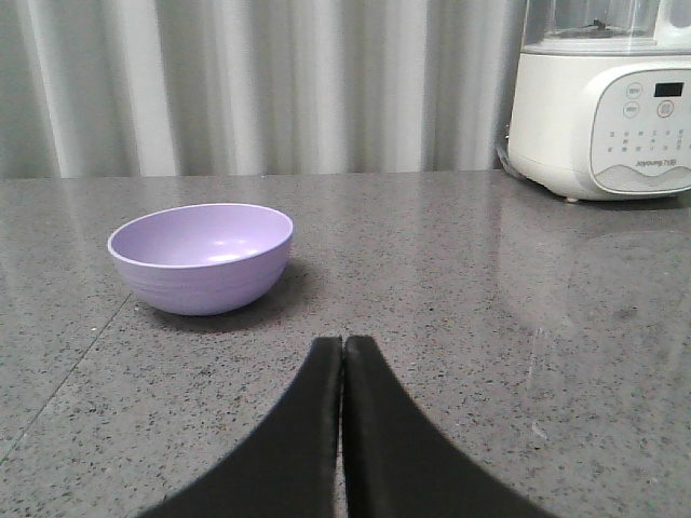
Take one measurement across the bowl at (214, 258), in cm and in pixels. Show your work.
Physical size ~ 11.6 cm
Edge pixels: (115, 265), (288, 254)
Size in pixels = sqrt((288 - 115)**2 + (265 - 254)**2) = 173 px
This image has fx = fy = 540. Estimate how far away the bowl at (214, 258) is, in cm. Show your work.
Distance from the camera = focal length * physical size / size in pixels = 540 * 11.6 / 173 = 36.2 cm
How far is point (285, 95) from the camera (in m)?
0.77
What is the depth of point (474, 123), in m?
0.80
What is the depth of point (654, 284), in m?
0.43
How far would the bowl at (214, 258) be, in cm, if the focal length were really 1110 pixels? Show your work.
Distance from the camera = focal length * physical size / size in pixels = 1110 * 11.6 / 173 = 74.4 cm
